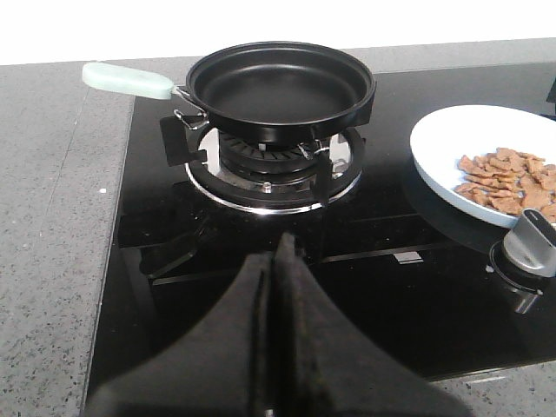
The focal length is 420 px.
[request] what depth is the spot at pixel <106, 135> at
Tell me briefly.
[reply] Somewhere near 466 mm.
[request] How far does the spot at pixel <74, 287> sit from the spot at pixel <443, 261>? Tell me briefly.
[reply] About 277 mm, straight-line.
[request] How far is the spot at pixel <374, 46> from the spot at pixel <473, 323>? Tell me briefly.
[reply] Around 497 mm.
